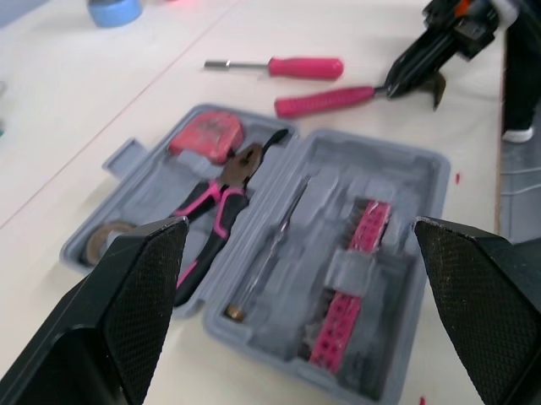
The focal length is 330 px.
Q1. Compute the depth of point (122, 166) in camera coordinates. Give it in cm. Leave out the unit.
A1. 29

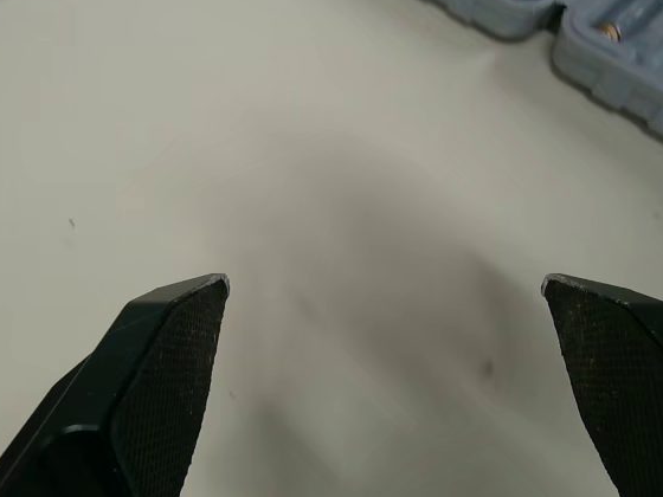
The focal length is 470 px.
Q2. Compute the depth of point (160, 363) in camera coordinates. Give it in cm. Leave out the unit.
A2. 7

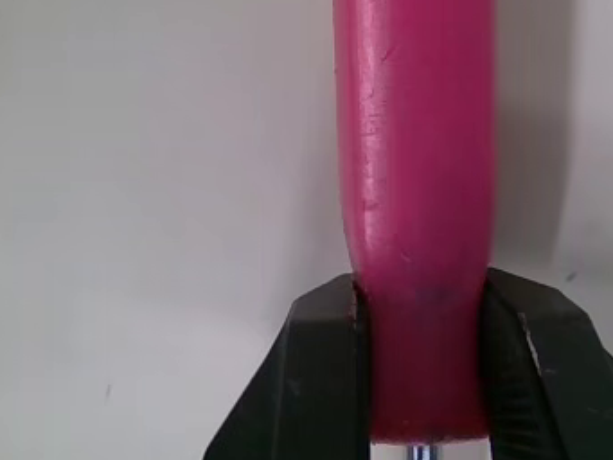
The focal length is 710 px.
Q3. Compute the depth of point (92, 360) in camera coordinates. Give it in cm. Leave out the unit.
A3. 11

